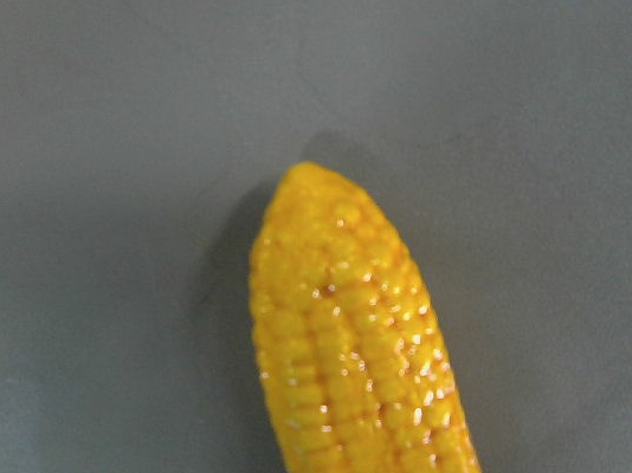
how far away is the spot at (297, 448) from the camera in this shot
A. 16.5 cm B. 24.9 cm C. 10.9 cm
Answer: C. 10.9 cm
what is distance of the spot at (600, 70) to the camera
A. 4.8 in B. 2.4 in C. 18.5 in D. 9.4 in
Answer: A. 4.8 in
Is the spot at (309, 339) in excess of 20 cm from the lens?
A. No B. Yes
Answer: A. No
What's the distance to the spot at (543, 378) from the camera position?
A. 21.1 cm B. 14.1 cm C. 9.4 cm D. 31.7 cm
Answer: B. 14.1 cm
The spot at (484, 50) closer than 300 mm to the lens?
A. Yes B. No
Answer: A. Yes
